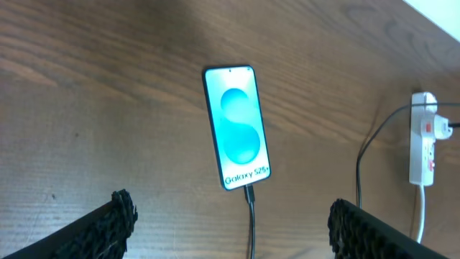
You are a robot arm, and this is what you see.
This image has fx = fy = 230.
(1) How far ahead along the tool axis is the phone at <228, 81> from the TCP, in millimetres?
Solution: 230
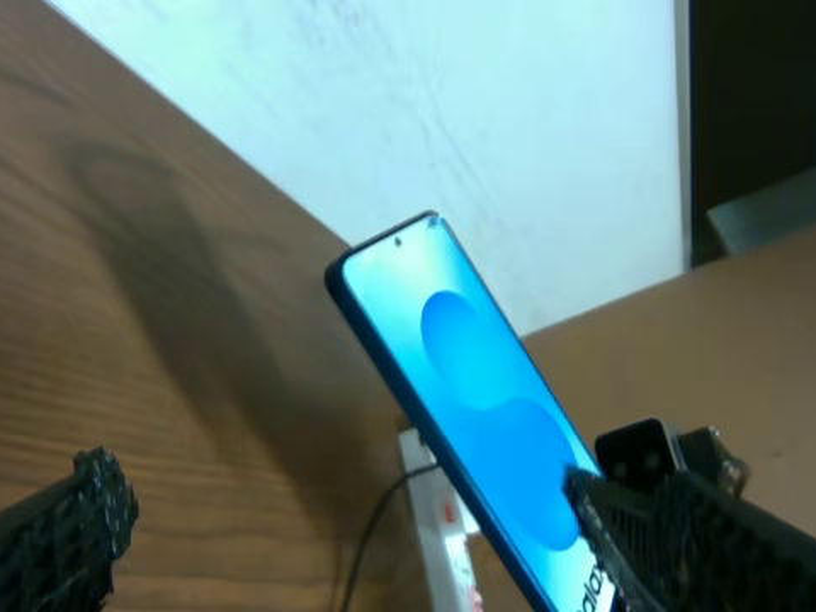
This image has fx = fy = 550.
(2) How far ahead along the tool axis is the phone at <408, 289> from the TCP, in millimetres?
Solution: 99
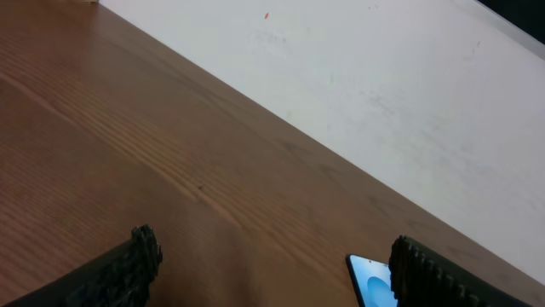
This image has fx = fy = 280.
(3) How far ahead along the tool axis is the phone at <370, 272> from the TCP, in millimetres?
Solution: 182
